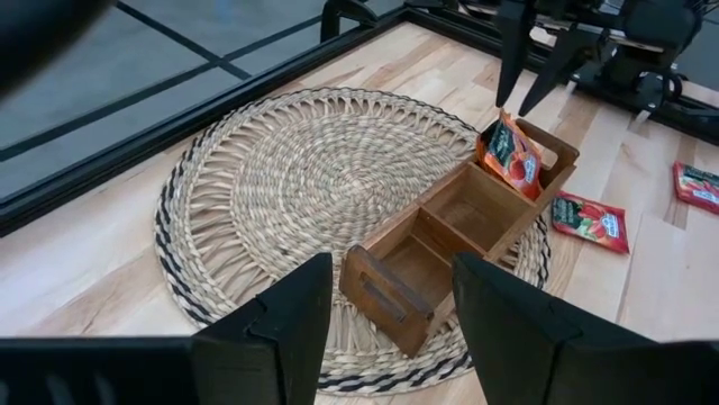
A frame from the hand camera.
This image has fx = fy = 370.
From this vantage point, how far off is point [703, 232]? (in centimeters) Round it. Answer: Roughly 38 cm from the viewpoint.
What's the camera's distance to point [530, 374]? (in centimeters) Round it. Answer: It's about 7 cm away.
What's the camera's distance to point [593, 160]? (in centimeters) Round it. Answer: About 45 cm from the camera.
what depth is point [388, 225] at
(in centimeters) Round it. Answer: It's 28 cm away.
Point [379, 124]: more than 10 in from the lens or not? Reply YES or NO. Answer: YES
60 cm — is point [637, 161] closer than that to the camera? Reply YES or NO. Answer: YES
